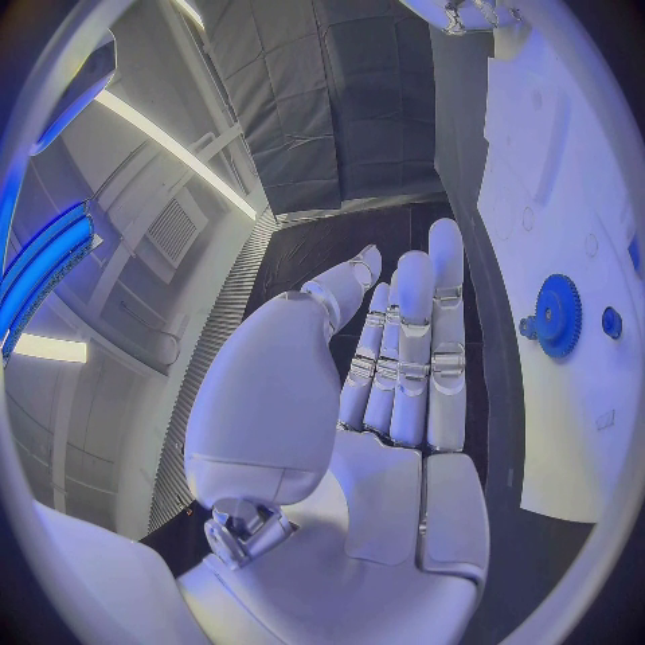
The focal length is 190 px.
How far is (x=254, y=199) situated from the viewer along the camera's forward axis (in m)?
2.06

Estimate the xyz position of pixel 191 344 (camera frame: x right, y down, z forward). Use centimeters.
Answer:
(-103.4, 12.7, 118.6)

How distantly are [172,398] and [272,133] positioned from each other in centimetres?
159.3

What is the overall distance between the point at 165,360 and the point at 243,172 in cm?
219.5

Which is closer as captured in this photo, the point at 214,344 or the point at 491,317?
the point at 491,317

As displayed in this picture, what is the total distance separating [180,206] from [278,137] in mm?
1215

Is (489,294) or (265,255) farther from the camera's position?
(265,255)

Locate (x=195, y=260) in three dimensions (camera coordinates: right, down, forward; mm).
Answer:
(-1325, -522, 1546)

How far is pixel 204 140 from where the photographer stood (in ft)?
4.16

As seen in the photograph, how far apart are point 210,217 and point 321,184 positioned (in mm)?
1424

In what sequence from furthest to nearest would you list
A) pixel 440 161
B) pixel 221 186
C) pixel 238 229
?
pixel 238 229 > pixel 221 186 > pixel 440 161

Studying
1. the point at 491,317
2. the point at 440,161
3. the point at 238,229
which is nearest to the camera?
the point at 491,317

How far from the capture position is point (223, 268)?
4.884 feet

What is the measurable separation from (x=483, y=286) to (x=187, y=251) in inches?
84.79

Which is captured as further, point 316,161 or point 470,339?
point 316,161

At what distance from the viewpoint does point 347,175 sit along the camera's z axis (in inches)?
41.12

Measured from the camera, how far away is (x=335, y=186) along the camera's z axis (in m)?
1.09

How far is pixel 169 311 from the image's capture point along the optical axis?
1375 millimetres

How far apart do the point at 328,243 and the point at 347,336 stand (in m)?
0.56

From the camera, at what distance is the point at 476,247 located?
261mm

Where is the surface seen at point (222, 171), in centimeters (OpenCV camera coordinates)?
(-132.4, -156.7, 181.8)

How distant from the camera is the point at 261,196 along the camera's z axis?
6.609 ft

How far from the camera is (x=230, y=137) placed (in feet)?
4.96
